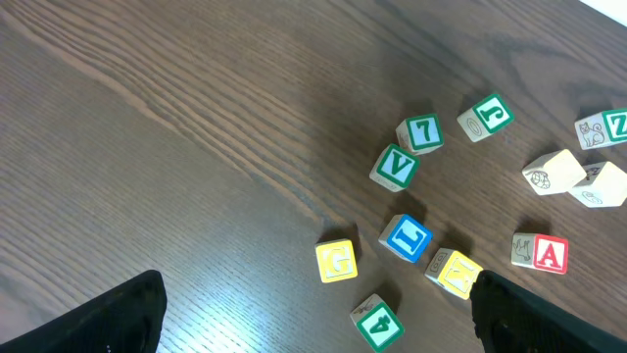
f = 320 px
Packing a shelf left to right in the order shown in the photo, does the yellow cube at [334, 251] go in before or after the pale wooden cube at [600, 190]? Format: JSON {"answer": "before"}
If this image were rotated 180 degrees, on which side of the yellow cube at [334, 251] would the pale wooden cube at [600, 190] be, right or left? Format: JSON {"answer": "left"}
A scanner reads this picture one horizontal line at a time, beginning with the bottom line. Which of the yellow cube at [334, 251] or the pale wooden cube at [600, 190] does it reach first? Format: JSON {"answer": "the yellow cube"}
